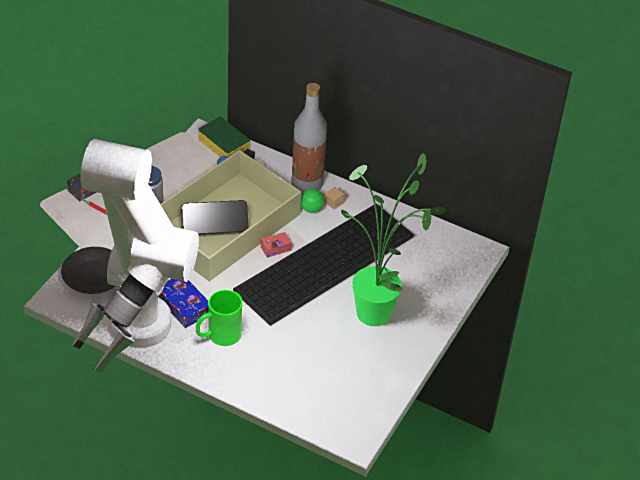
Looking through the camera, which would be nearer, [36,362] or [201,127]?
[201,127]

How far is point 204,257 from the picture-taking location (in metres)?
3.343

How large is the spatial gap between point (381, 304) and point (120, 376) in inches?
52.00

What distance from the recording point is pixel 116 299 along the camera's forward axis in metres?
2.875

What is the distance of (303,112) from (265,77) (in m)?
0.370

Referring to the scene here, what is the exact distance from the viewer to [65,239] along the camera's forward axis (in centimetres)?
469.5

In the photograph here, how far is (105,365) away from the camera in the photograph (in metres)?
2.870

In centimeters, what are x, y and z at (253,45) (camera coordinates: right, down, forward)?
(-16.5, -48.2, 374.0)

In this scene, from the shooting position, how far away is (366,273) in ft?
10.820

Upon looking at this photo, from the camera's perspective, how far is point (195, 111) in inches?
202.26

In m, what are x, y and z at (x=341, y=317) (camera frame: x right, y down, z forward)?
(0.047, 0.171, 3.335)

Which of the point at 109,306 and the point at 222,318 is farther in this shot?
the point at 222,318

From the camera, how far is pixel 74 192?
11.596 ft

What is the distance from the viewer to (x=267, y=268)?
3.404 metres

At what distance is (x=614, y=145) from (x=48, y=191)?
1899 millimetres

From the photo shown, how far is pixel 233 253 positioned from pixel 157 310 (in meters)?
0.252

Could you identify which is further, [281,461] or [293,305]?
[281,461]
